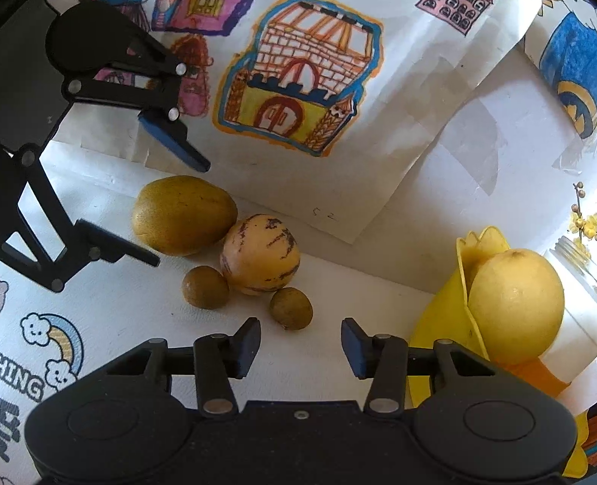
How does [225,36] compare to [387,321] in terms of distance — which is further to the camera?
[387,321]

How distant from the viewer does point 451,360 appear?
0.073 meters

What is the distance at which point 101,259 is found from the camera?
12.5 cm

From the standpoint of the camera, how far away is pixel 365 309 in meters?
0.223

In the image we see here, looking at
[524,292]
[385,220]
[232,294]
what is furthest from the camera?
[385,220]

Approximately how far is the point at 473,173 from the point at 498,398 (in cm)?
18.5

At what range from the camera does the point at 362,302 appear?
22.7cm

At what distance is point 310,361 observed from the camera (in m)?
0.174

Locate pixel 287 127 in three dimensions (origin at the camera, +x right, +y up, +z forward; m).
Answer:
(-0.007, 0.072, 0.167)

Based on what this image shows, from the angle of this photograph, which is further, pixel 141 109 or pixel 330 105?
pixel 330 105

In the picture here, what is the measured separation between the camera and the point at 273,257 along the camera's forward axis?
0.553 feet

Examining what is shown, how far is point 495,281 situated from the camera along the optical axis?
0.347 ft

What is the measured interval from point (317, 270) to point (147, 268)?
0.132m

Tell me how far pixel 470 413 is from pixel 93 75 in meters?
0.185

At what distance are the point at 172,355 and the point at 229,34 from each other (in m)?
0.163

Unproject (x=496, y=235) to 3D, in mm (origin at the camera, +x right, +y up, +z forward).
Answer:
(174, 8, 206)

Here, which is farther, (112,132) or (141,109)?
(112,132)

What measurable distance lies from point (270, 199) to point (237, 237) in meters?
0.048

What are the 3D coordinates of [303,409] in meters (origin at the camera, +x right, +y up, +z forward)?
(0.001, -0.035, 0.052)

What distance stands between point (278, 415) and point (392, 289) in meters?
0.224

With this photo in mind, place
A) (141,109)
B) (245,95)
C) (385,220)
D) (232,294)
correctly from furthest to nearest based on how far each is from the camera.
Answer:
(385,220) → (232,294) → (245,95) → (141,109)

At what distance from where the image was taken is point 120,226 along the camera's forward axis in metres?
0.179

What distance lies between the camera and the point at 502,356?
0.100 metres
